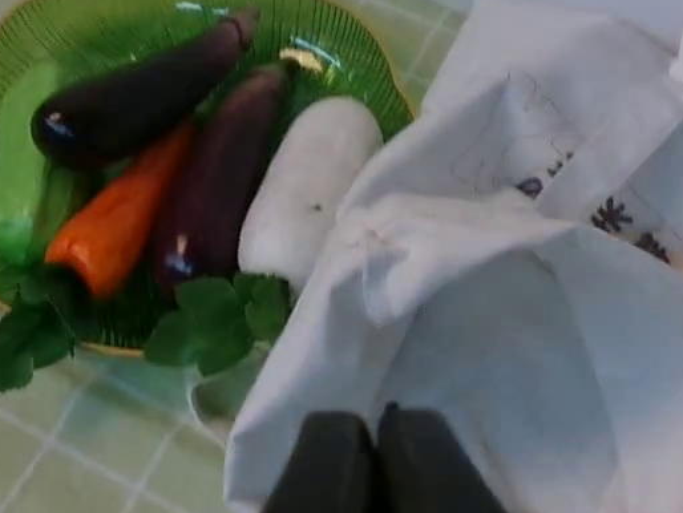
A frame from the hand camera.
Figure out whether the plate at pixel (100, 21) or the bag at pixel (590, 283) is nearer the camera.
The bag, by the look of it.
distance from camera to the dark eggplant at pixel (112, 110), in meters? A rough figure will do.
About 0.53 meters from the camera.
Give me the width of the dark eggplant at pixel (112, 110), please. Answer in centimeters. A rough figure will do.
About 4 centimeters, judging by the image.
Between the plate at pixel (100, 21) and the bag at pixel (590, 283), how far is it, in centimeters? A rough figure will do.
Close to 30 centimeters.
